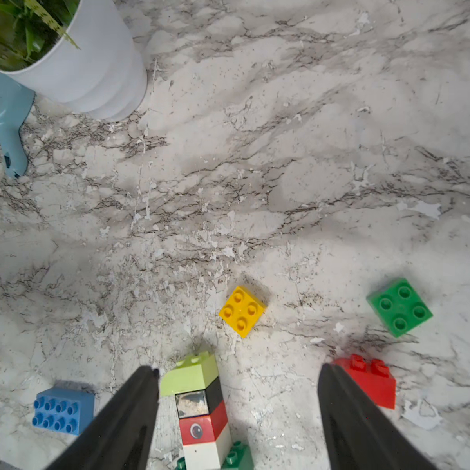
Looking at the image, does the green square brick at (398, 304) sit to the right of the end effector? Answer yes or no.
Yes.
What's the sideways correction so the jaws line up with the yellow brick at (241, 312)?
Right: 8 mm.
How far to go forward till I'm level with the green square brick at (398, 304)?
99 mm.
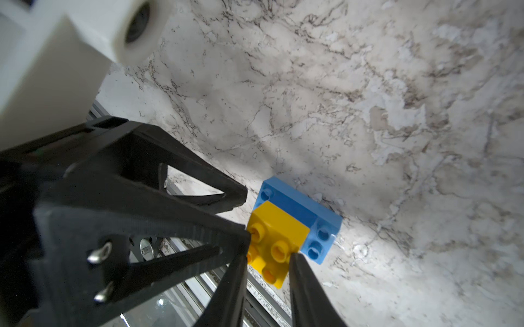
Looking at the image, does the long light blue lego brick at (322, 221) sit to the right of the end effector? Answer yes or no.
Yes.
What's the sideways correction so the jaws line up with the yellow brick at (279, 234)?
Right: 8 mm.
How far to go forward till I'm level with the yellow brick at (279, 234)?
9 mm.
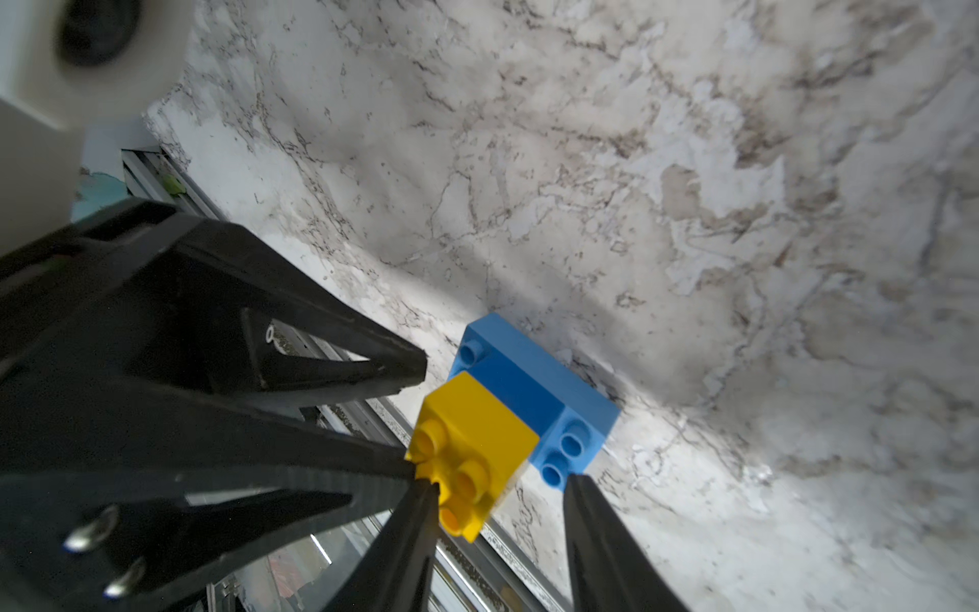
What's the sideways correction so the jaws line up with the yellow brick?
Left: 5 mm.
